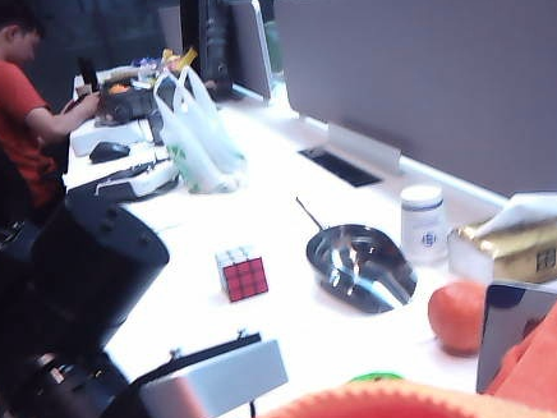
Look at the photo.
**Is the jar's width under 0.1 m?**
Yep.

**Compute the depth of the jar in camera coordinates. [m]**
About 0.770 m.

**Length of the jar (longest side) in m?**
About 0.107 m.

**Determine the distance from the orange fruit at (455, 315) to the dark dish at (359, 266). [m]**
About 0.203 m.

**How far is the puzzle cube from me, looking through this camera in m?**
About 0.778 m.

